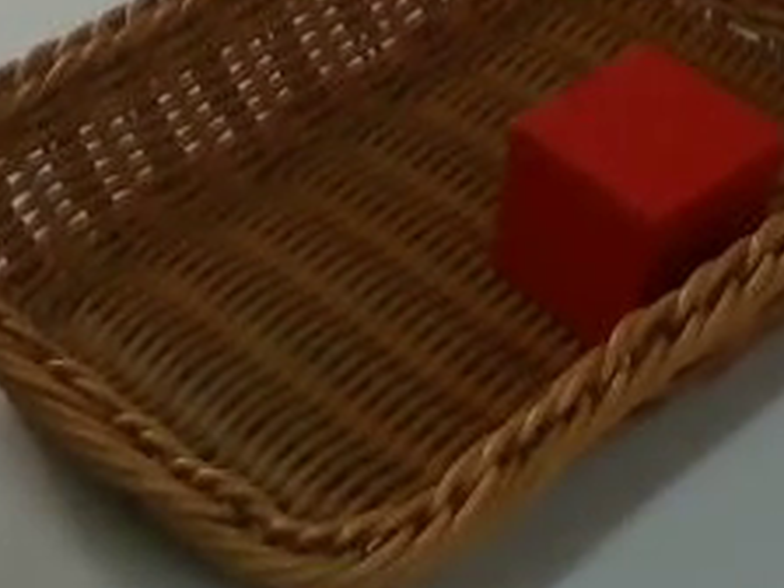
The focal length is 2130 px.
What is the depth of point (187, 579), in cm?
52.0
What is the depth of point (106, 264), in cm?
58.0
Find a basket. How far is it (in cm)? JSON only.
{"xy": [204, 225], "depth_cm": 59.1}
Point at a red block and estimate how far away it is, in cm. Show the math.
Position in the image: (638, 173)
Edge pixels: (501, 274), (733, 100)
Size in the image = sqrt((733 - 501)^2 + (274 - 100)^2) = 290 px
Actual size: about 7.2 cm
Depth = focal length * actual size / size in the image = 2130 * 7.2 / 290 = 52.9 cm
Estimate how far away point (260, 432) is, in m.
0.535
